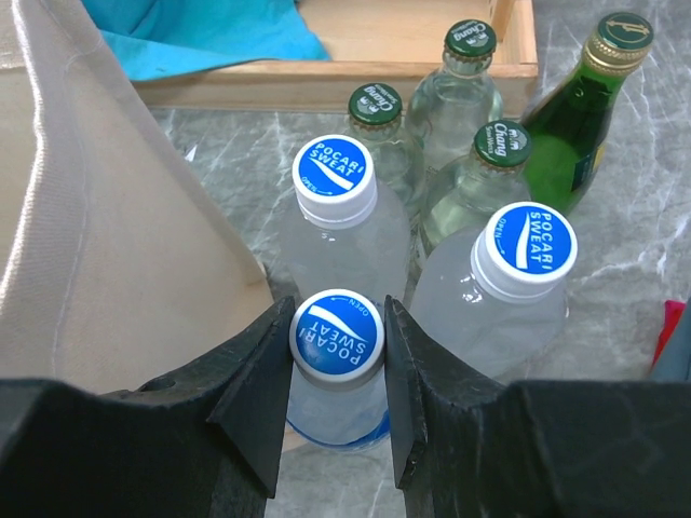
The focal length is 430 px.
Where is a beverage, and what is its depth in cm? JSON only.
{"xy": [490, 294], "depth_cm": 15.0}
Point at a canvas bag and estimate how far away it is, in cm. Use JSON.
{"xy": [127, 277], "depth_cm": 14.8}
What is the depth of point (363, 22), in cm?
46.3
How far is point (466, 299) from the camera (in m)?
0.166
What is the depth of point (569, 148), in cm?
24.7
